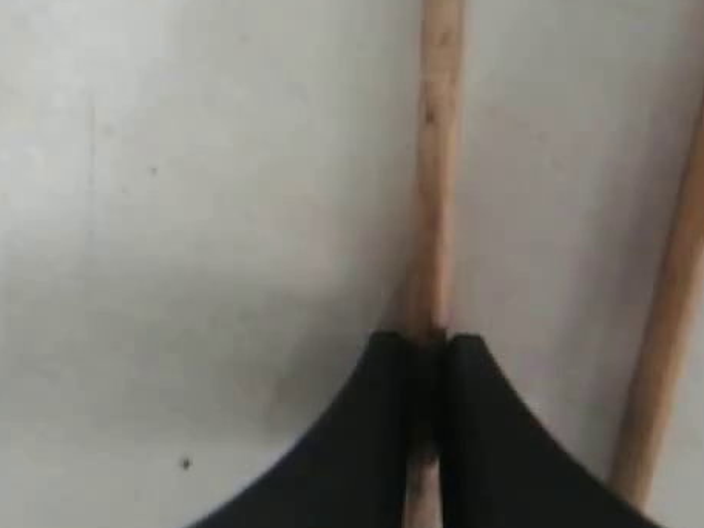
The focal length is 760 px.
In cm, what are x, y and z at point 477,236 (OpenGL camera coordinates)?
(2.0, 0.4, -11.9)

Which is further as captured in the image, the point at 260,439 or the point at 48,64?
the point at 260,439

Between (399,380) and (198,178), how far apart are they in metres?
0.042

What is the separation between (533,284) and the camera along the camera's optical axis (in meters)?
0.122

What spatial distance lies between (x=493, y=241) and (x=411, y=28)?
35mm

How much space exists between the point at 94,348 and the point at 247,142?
0.040m

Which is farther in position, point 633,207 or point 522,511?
point 633,207

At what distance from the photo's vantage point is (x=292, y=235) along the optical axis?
117mm

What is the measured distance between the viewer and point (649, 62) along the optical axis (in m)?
0.110

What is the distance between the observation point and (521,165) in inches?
4.52

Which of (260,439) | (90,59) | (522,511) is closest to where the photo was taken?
(522,511)

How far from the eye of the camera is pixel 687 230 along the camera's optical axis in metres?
0.120

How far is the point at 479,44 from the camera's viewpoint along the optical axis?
0.108m

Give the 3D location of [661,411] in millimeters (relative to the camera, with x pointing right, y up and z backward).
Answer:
(53, -25, -131)

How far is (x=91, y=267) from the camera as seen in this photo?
11.7 centimetres

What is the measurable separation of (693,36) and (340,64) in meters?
0.053

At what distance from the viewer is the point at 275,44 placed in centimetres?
10.7

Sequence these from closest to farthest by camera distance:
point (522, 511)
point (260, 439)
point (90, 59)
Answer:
point (522, 511), point (90, 59), point (260, 439)

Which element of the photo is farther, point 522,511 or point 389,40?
point 389,40

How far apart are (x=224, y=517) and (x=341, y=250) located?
0.180 ft

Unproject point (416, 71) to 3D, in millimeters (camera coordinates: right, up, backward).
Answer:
(9, 28, -109)

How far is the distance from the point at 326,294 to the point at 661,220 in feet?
0.180

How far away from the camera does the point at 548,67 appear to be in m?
0.110
